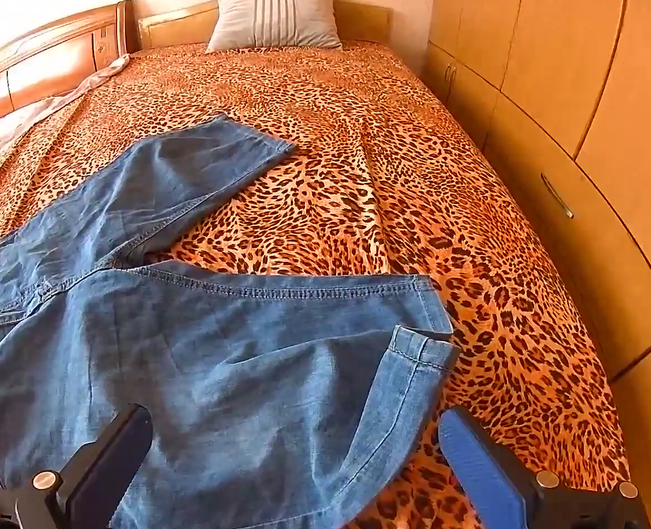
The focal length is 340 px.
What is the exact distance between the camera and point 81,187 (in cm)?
42.2

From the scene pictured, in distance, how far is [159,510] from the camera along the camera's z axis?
6.39 inches

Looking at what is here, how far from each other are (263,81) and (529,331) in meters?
0.77

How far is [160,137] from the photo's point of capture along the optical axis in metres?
0.47

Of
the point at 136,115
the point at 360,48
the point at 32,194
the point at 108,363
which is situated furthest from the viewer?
the point at 360,48

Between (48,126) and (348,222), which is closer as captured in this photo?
(348,222)

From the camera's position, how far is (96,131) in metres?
0.58

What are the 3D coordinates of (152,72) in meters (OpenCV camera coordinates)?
(-0.541, -0.656, 0.899)

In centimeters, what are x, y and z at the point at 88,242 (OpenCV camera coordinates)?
(-26.0, -3.2, 31.6)

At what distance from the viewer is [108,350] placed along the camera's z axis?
0.23m

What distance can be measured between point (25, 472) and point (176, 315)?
0.19m

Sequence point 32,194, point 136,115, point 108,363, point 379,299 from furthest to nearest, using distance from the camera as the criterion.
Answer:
point 136,115 > point 32,194 > point 379,299 > point 108,363

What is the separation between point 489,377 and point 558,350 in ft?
0.34

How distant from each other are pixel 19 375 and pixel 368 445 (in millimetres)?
297

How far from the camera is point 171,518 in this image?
0.528ft

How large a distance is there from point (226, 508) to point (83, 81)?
54.80 inches

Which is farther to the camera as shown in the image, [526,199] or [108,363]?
[526,199]

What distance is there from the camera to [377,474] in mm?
168

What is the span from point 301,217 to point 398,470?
0.935ft

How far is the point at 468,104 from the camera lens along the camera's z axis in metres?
1.03

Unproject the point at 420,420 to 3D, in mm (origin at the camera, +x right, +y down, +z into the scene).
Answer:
(54, 84, 171)

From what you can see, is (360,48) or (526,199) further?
(360,48)

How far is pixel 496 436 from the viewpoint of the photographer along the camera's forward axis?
9.06 inches
